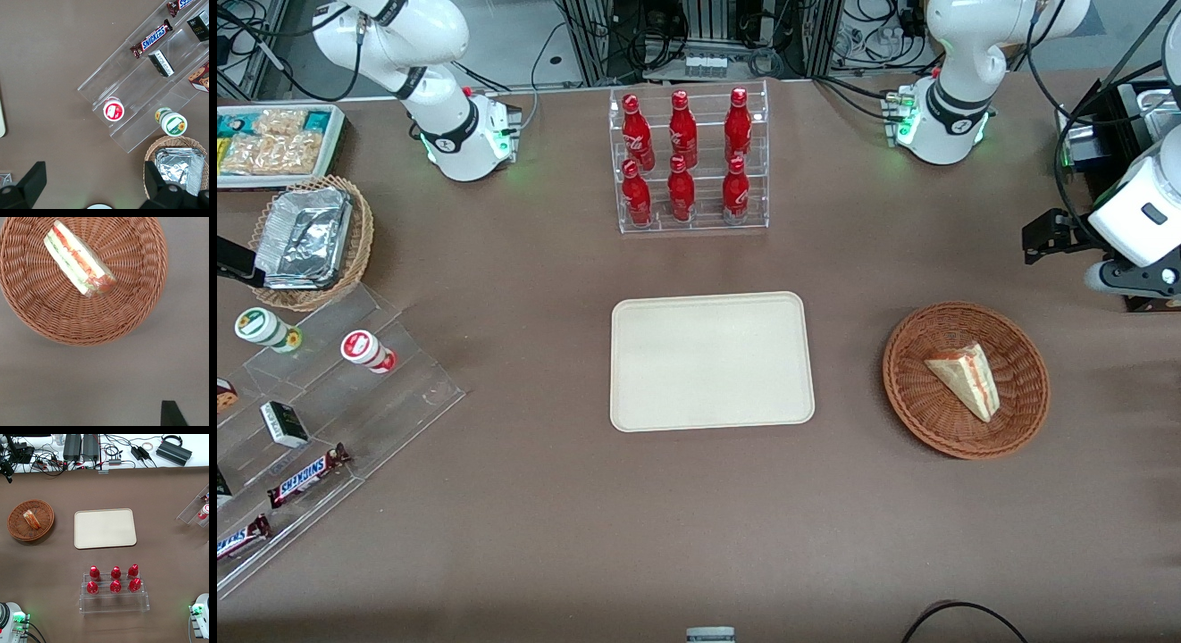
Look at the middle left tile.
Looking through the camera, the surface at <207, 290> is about 22.0 in away.
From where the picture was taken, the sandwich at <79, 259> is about 17.4 in away.
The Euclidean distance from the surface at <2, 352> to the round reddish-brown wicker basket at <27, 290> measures 5.9 in.
